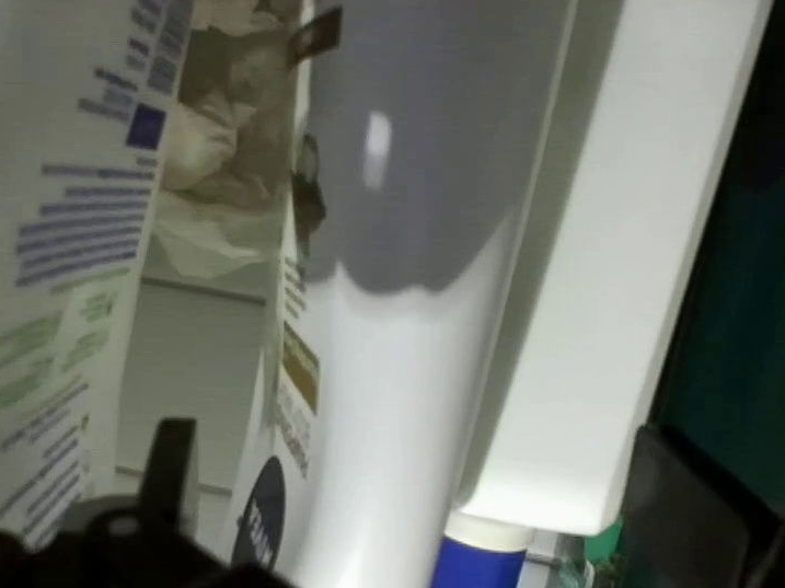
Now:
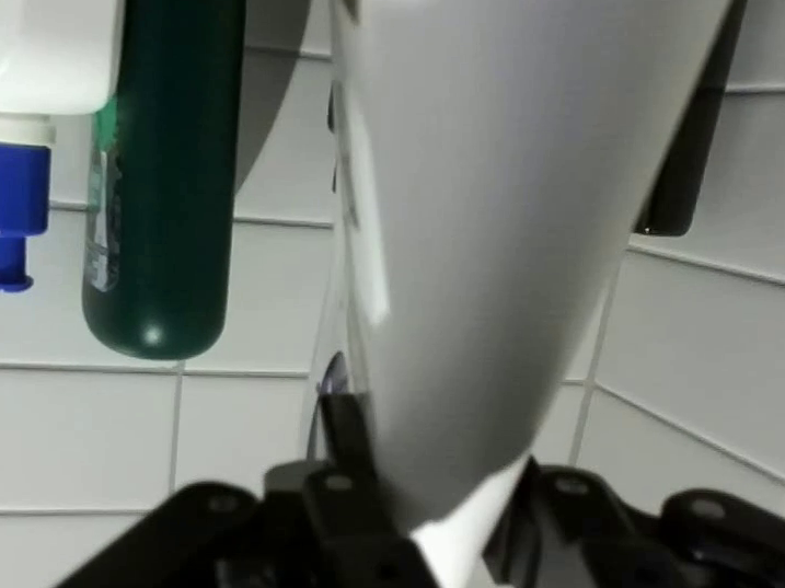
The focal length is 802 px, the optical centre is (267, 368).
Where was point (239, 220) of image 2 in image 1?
out of view
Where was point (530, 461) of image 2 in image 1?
on the gripper
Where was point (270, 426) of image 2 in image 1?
out of view
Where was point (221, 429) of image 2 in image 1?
out of view
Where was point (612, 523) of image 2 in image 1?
on the gripper
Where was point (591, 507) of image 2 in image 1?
on the gripper
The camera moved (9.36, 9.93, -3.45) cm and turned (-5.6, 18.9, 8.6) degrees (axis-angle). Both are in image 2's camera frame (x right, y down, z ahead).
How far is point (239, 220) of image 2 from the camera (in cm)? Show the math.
Same point in image 1: out of view, so can't triangulate
Depth: about 35.9 cm
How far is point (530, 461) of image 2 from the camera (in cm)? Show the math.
Same point in image 1: it moves with the camera, so can't triangulate
Depth: about 14.3 cm
